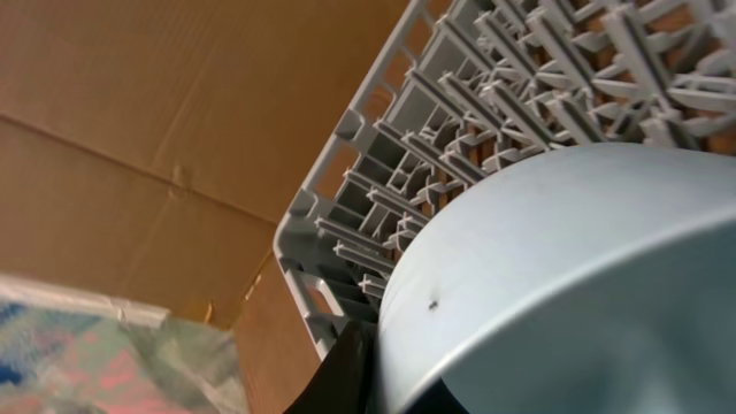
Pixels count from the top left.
Measured in 3D, the distance from the point at (x=143, y=169) to the point at (x=398, y=30) is 38.1 centimetres.
Measured in 3D, the distance from the point at (x=189, y=39) to the point at (x=329, y=300) is 37.3 centimetres.
Measured in 3D, the distance from the point at (x=96, y=289) to the point at (x=488, y=152) is 57.0 centimetres.
